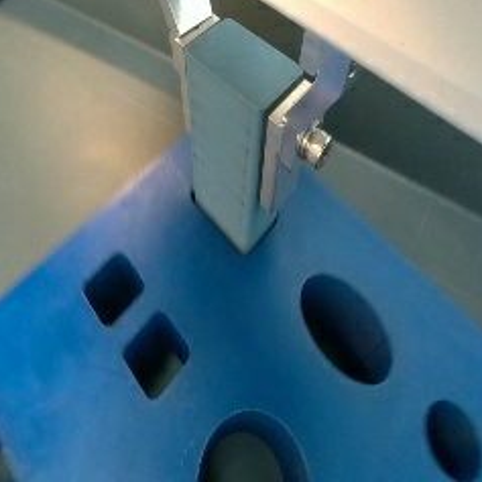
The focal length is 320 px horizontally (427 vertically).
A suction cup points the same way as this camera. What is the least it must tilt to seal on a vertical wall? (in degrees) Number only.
60
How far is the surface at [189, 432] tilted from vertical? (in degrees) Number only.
90
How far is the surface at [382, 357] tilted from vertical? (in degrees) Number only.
1
